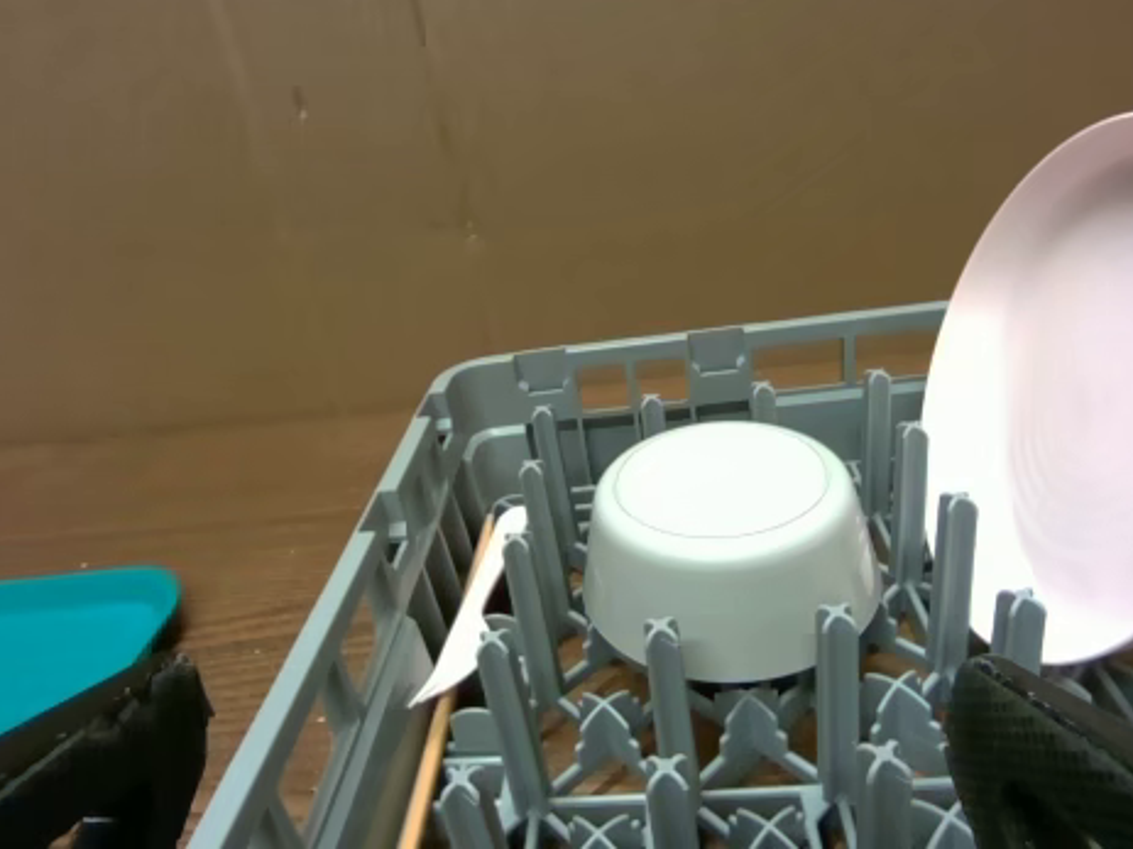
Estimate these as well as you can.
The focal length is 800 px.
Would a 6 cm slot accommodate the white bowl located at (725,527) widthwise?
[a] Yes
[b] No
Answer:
[b]
